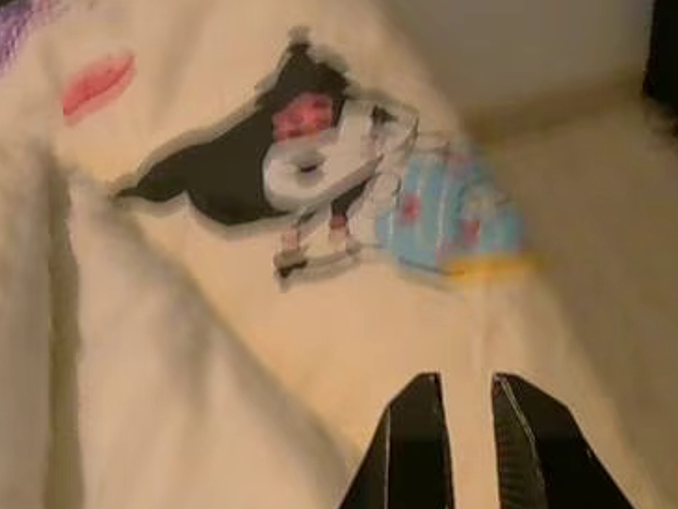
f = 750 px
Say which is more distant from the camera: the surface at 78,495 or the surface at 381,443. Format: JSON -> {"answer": "surface at 78,495"}
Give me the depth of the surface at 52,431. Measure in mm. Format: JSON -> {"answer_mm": 283}
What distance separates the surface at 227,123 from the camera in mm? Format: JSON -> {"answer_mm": 489}
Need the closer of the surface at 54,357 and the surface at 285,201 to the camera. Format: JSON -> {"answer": "surface at 54,357"}
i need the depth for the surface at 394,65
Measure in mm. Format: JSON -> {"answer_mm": 508}
